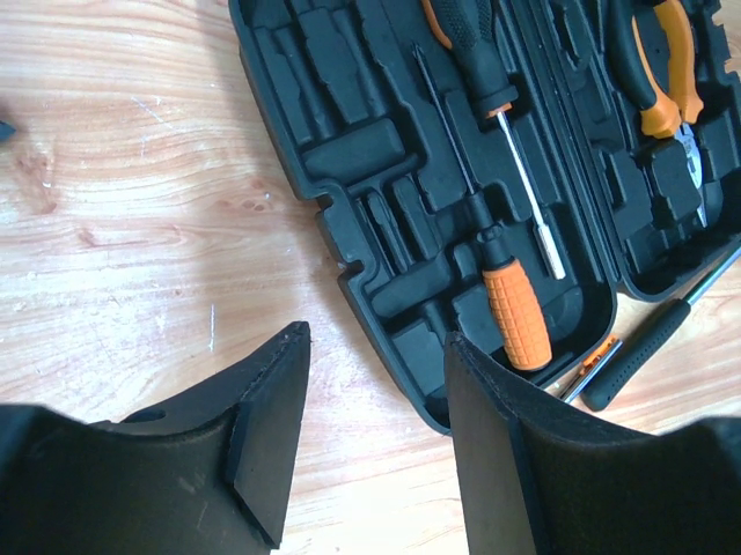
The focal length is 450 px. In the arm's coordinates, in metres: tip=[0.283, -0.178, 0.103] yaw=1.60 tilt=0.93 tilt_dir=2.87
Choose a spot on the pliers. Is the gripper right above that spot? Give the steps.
Pliers: at (667, 115)
Where the gripper would land: (313, 316)
Offset right in the picture ≈ 0.216 m
Offset up in the picture ≈ 0.128 m
Picture right, in the arm's axes = (cos(yaw), sin(yaw)) = (cos(1.60), sin(1.60)) = (-0.029, 1.000)
Picture up, in the arm's axes = (-sin(yaw), cos(yaw)) = (-1.000, -0.029)
Move = offset right * picture right + offset up * picture up = 0.216 * (-0.029, 1.000) + 0.128 * (-1.000, -0.029) = (-0.134, 0.212) m
New position = tip + move = (0.283, -0.178) + (-0.134, 0.212) = (0.149, 0.034) m
Length of the move = sqrt((-0.134)^2 + 0.212^2) = 0.251 m
Lined up (within 0.02 m)? 0.251 >= 0.02, so no
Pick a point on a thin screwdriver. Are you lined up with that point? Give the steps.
Thin screwdriver: at (461, 23)
Where the gripper would land: (313, 316)
Offset right in the picture ≈ 0.062 m
Offset up in the picture ≈ 0.147 m
Picture right, in the arm's axes = (cos(yaw), sin(yaw)) = (cos(1.60), sin(1.60)) = (-0.029, 1.000)
Picture up, in the arm's axes = (-sin(yaw), cos(yaw)) = (-1.000, -0.029)
Move = offset right * picture right + offset up * picture up = 0.062 * (-0.029, 1.000) + 0.147 * (-1.000, -0.029) = (-0.149, 0.058) m
New position = tip + move = (0.283, -0.178) + (-0.149, 0.058) = (0.134, -0.120) m
Length of the move = sqrt((-0.149)^2 + 0.058^2) = 0.160 m
Lined up (within 0.02 m)? 0.160 >= 0.02, so no
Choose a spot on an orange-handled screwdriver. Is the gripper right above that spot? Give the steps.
Orange-handled screwdriver: at (513, 301)
Where the gripper would land: (313, 316)
Offset right in the picture ≈ 0.100 m
Offset up in the picture ≈ 0.010 m
Picture right, in the arm's axes = (cos(yaw), sin(yaw)) = (cos(1.60), sin(1.60)) = (-0.029, 1.000)
Picture up, in the arm's axes = (-sin(yaw), cos(yaw)) = (-1.000, -0.029)
Move = offset right * picture right + offset up * picture up = 0.100 * (-0.029, 1.000) + 0.010 * (-1.000, -0.029) = (-0.013, 0.100) m
New position = tip + move = (0.283, -0.178) + (-0.013, 0.100) = (0.270, -0.078) m
Length of the move = sqrt((-0.013)^2 + 0.100^2) = 0.101 m
Lined up (within 0.02 m)? 0.101 >= 0.02, so no
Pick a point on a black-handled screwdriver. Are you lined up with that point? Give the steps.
Black-handled screwdriver: at (654, 332)
Where the gripper would land: (313, 316)
Offset right in the picture ≈ 0.236 m
Offset up in the picture ≈ -0.012 m
Picture right, in the arm's axes = (cos(yaw), sin(yaw)) = (cos(1.60), sin(1.60)) = (-0.029, 1.000)
Picture up, in the arm's axes = (-sin(yaw), cos(yaw)) = (-1.000, -0.029)
Move = offset right * picture right + offset up * picture up = 0.236 * (-0.029, 1.000) + (-0.012) * (-1.000, -0.029) = (0.005, 0.236) m
New position = tip + move = (0.283, -0.178) + (0.005, 0.236) = (0.288, 0.058) m
Length of the move = sqrt(0.005^2 + 0.236^2) = 0.236 m
Lined up (within 0.02 m)? 0.236 >= 0.02, so no
